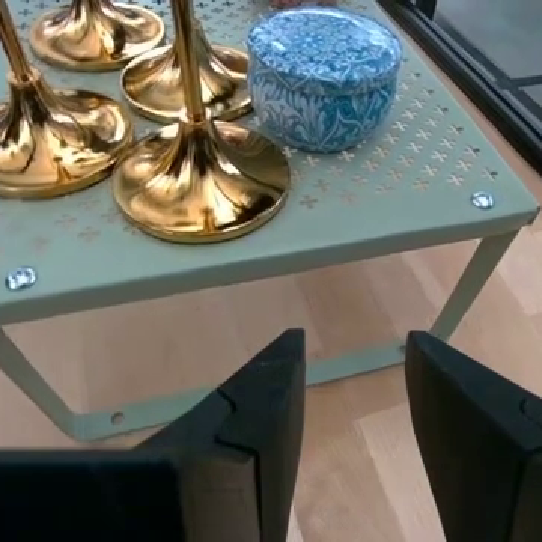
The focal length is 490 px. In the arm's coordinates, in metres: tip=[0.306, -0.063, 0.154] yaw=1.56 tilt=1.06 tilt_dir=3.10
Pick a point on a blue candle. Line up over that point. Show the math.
Blue candle: pixel (324, 56)
Spot straight below the gripper: (318, 529)
Gap right in the image ≈ -0.008 m
Gap up in the image ≈ 0.126 m
Image right, in the arm's axes = (cos(yaw), sin(yaw)) = (cos(1.56), sin(1.56)) = (0.011, 1.000)
Image up, in the arm's axes = (-sin(yaw), cos(yaw)) = (-1.000, 0.011)
Move = gap right × image right + gap up × image up = -0.008 × (0.011, 1.000) + 0.126 × (-1.000, 0.011) = (-0.126, -0.007) m
Target = tip + move = (0.306, -0.063) + (-0.126, -0.007) = (0.180, -0.070) m
Length of the move = √((-0.126)² + (-0.007)²) = 0.126 m
Lined up already (within 0.02 m)? 0.126 ≥ 0.02, so no
